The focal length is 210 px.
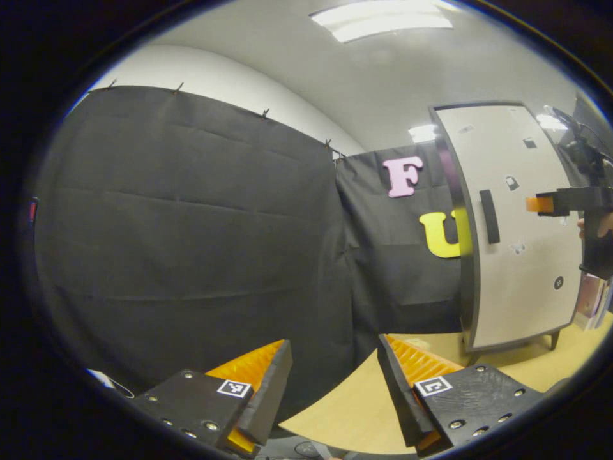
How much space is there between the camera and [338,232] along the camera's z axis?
1.397 m

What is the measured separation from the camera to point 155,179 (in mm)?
658

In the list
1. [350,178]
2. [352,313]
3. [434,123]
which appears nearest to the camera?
[434,123]

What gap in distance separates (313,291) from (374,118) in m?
3.176

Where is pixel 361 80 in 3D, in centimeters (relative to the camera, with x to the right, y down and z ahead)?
(67.0, -230.4, 196.4)

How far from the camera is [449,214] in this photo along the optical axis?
1049mm

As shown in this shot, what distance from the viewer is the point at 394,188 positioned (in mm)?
1323

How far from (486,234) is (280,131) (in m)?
1.443

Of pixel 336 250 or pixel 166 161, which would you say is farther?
pixel 336 250

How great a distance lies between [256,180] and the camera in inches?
42.32

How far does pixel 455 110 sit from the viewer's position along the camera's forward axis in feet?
1.418

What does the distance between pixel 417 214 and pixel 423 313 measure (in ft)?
2.279

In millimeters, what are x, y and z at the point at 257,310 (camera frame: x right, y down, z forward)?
(-234, 417, 851)

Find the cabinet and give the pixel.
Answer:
[520,243]

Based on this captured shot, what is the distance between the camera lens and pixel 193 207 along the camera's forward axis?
0.778m

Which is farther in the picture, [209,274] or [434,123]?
[209,274]

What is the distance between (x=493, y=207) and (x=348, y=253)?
99.1cm

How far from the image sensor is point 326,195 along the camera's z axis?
1.506m

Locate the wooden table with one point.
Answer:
(360, 402)
